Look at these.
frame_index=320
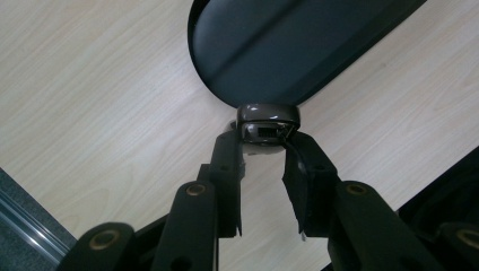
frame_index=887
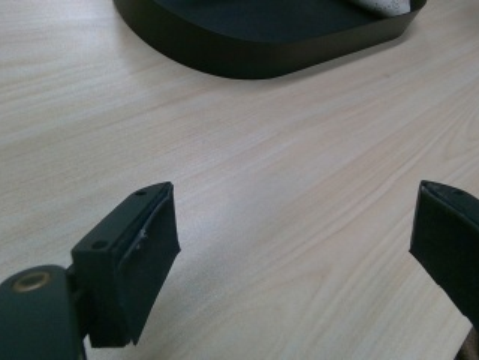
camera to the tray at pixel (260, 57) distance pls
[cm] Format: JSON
{"result_cm": 19.5}
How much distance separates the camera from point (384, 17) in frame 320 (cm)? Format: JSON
{"result_cm": 26.6}
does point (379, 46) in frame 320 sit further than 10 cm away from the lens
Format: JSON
{"result": true}
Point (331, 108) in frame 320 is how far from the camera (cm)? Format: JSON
{"result_cm": 27.9}
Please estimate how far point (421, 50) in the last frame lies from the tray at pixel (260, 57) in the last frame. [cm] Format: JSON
{"result_cm": 19.6}
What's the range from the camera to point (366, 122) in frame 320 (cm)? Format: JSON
{"result_cm": 28.3}
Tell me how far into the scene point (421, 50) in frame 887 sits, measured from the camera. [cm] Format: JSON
{"result_cm": 29.6}
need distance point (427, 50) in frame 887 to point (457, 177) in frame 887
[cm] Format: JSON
{"result_cm": 15.1}
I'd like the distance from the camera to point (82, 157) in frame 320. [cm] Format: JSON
{"result_cm": 27.7}
